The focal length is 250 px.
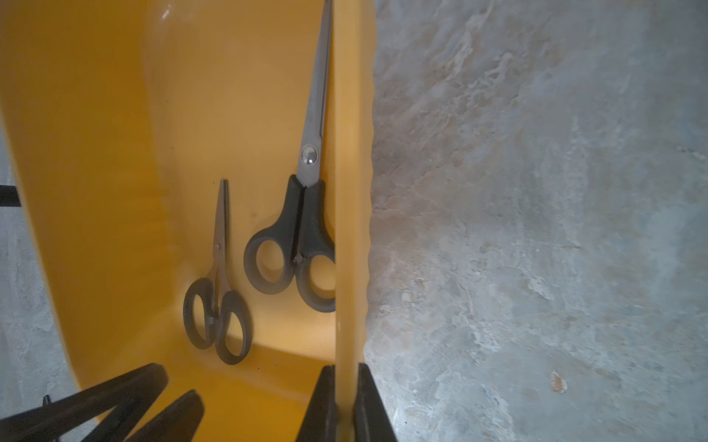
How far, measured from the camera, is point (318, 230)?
16.2 cm

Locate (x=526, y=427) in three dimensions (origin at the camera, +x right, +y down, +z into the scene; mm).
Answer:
(110, 108, 148)

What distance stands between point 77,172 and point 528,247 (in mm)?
297

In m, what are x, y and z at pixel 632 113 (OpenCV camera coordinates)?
(0.150, -0.059, 0.129)

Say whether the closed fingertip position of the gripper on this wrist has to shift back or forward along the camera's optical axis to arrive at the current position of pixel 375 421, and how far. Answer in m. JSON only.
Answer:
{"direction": "back", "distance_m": 0.030}

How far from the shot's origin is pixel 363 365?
91mm

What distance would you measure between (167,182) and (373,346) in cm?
20.7

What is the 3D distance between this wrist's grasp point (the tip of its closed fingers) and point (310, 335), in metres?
0.096

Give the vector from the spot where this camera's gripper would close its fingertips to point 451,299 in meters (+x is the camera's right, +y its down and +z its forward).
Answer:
(0.068, -0.012, 0.062)

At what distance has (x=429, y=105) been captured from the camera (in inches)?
6.16

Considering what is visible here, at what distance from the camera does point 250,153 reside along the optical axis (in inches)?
7.04

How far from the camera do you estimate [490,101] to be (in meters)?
0.147

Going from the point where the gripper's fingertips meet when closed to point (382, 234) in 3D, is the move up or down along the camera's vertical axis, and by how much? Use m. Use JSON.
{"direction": "up", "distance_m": 0.050}

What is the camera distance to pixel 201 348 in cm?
21.7

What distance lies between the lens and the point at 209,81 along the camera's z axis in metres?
0.182

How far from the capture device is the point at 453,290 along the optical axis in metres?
0.157

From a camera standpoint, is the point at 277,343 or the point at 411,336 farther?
the point at 277,343

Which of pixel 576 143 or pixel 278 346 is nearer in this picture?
pixel 576 143

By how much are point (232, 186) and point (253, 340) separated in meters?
0.118

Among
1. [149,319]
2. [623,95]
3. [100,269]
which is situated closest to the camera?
[623,95]

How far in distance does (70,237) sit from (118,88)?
107mm

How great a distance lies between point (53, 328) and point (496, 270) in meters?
0.438

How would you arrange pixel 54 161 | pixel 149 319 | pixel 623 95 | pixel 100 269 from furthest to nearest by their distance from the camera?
pixel 149 319, pixel 100 269, pixel 54 161, pixel 623 95

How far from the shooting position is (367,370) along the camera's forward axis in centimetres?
8.8

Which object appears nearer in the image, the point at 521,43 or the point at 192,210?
the point at 521,43

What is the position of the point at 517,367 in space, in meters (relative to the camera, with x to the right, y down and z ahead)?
(0.104, 0.075, 0.148)

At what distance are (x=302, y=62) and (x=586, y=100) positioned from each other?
163 mm
